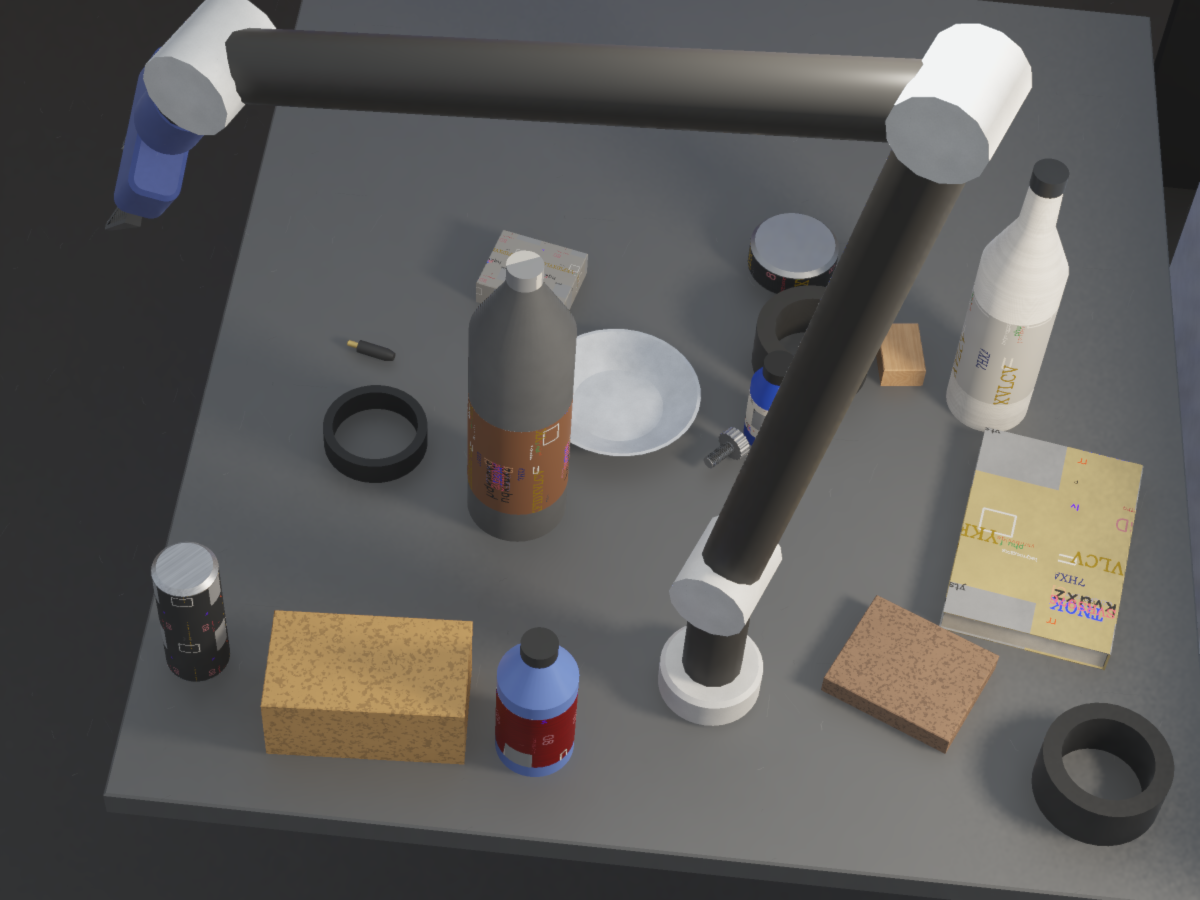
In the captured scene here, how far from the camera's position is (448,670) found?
1909 mm

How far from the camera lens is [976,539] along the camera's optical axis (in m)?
2.076

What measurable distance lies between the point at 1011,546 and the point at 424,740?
1.790 ft

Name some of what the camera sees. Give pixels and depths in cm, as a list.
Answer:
- book (1043,548): 207.4 cm

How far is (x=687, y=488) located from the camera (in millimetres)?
2127

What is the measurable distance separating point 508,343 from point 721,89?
19.36 inches

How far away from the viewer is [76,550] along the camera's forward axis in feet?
10.010

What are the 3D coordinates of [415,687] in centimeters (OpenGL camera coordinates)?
(-14.7, -18.9, -189.8)

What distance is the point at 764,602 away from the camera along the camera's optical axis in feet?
6.744

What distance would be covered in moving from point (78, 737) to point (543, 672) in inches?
47.39

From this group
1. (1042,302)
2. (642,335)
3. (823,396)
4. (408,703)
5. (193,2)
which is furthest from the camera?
(193,2)

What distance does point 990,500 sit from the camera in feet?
6.901

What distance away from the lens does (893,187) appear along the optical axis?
1.456 m

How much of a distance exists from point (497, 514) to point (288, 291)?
348mm

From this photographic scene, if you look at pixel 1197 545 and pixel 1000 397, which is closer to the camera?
pixel 1000 397

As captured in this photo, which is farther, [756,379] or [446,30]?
[446,30]

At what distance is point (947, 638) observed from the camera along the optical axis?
2.017 meters

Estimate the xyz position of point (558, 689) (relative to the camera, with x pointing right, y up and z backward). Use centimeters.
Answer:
(-3.2, -18.7, -185.7)
